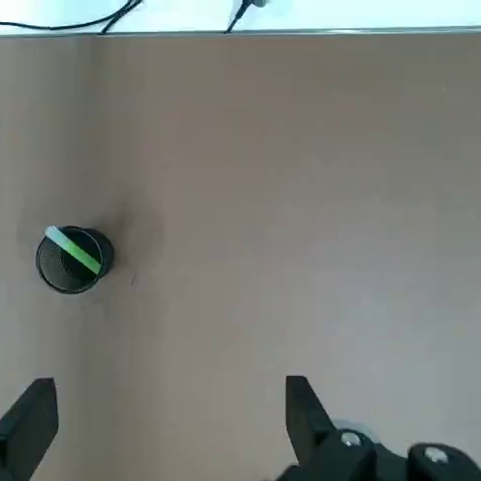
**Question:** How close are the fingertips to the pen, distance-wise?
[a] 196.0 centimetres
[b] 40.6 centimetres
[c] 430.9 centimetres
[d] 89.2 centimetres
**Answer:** [b]

